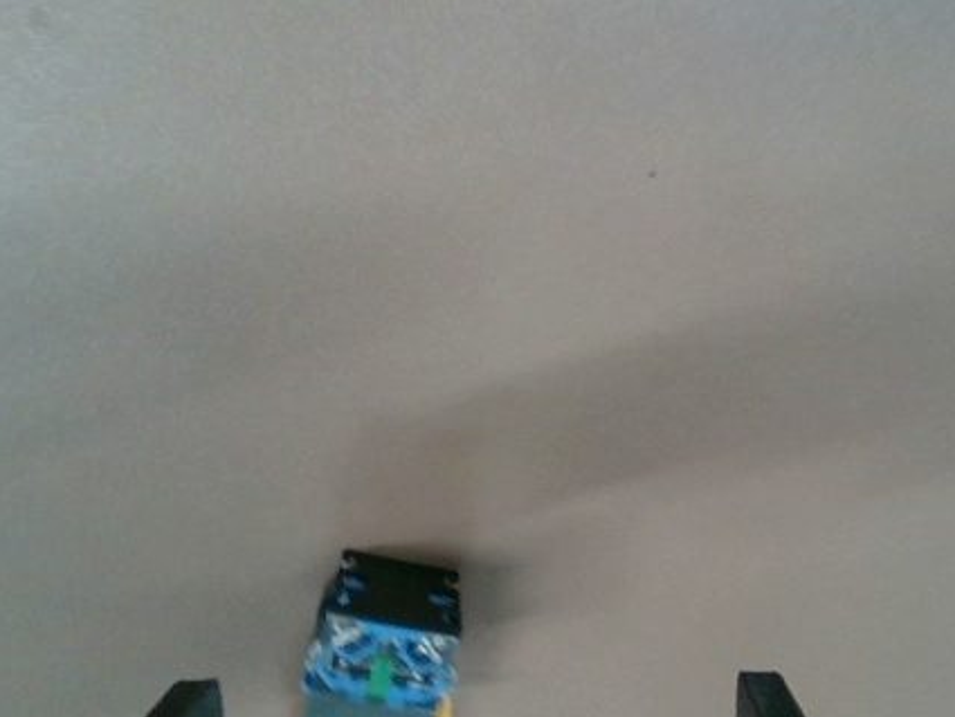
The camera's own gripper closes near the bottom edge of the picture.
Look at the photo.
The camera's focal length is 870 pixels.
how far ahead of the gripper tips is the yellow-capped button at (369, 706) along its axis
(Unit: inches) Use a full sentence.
In the pointing direction, the distance still to close between the jaws and the yellow-capped button at (369, 706) is 2.0 inches.

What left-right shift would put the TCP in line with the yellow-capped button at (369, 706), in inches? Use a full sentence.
The side offset from the fingertips to the yellow-capped button at (369, 706) works out to 1.3 inches left.

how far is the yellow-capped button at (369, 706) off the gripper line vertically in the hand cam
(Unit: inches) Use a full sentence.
The end-effector-frame vertical offset from the gripper line to the yellow-capped button at (369, 706) comes out to 1.1 inches down.

